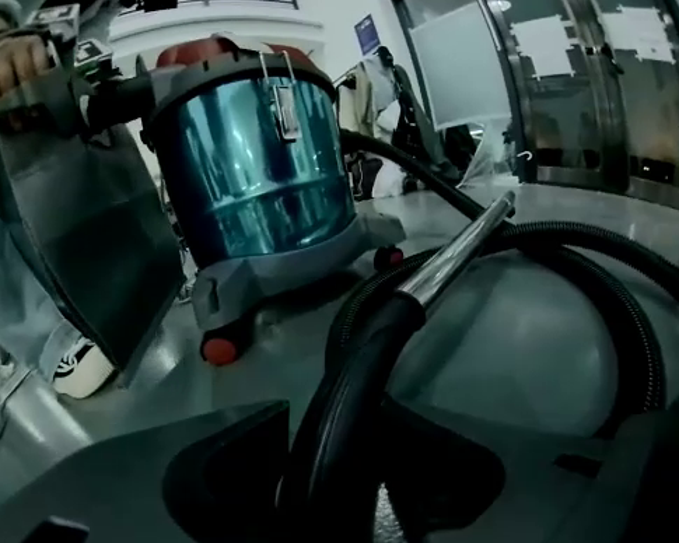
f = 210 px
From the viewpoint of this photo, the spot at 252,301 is 24.2 cm away.
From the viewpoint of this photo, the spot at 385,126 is 187.8 cm away.
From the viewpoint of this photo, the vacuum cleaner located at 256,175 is 24.5 cm away.
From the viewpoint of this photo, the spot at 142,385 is 20.8 cm away.
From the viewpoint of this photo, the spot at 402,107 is 176.0 cm away.
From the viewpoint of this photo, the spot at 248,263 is 24.6 cm away.
